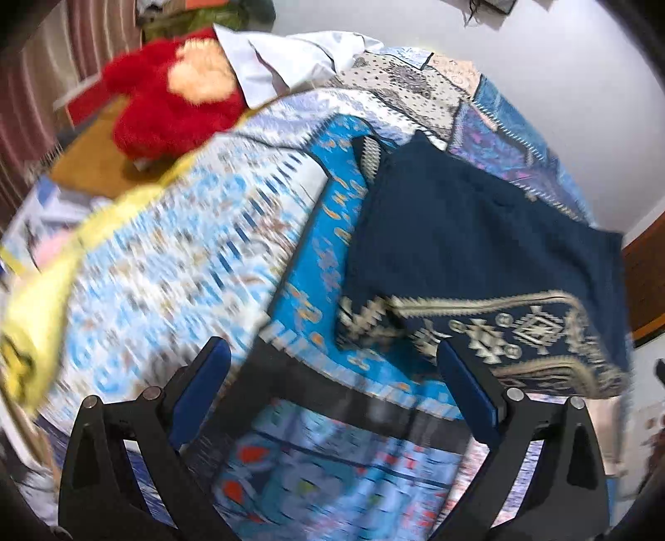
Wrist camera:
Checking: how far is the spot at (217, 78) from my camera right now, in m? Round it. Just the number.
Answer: 0.24
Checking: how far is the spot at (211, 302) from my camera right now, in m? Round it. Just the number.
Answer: 0.13
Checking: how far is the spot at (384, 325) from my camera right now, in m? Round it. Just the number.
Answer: 0.17
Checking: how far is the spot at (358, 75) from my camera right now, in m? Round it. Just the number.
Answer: 0.36
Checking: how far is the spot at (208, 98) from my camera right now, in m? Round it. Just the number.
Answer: 0.24
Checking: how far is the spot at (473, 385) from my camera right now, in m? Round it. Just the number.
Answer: 0.07
